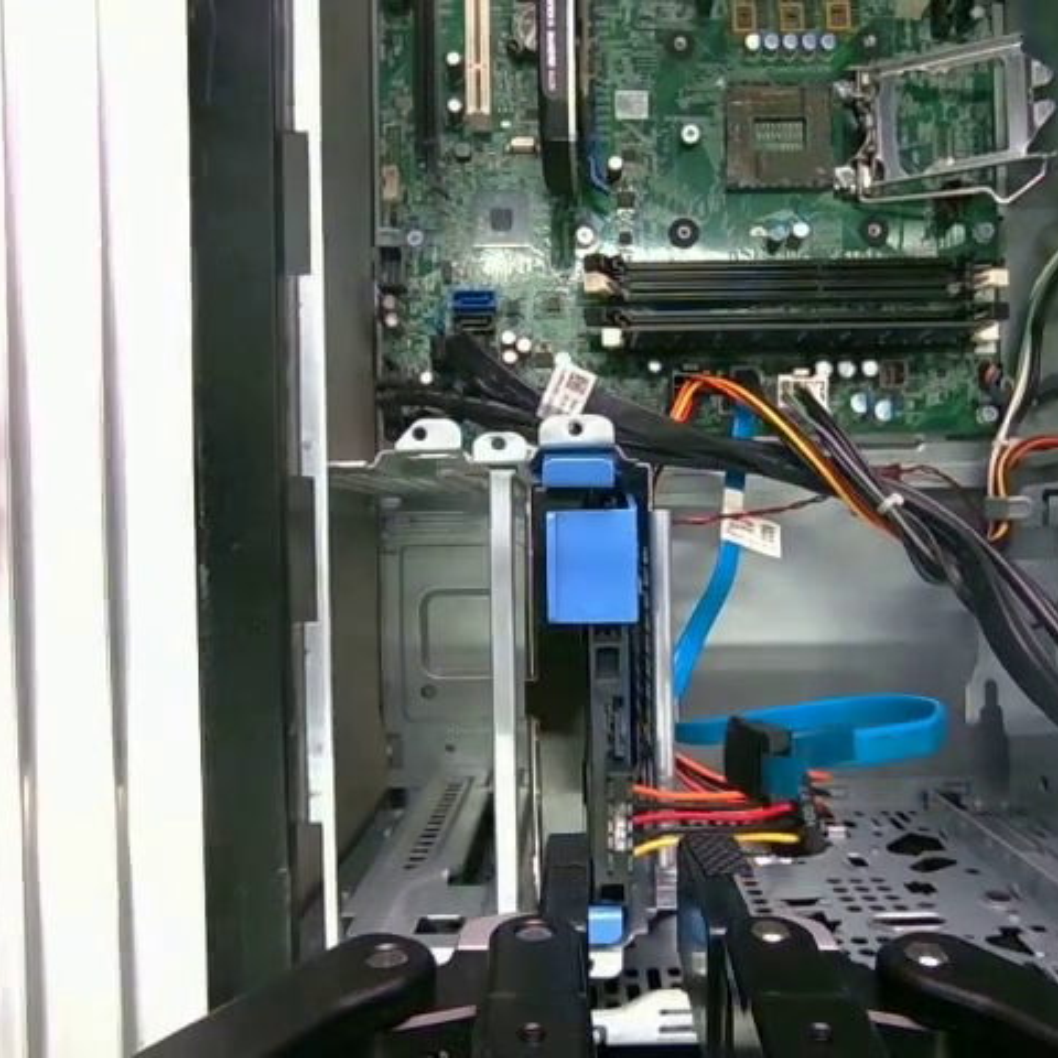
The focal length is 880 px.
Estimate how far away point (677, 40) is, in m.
0.344
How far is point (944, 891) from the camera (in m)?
0.273
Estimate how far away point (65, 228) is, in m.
0.364
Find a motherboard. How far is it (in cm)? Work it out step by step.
Location: (618, 199)
Endpoints: (380, 218), (999, 218)
Size in the image = 999 - 380 = 619 px
Actual size ~ 24.6 cm
Depth = focal length * actual size / size in the image = 880 * 24.6 / 619 = 35.0 cm
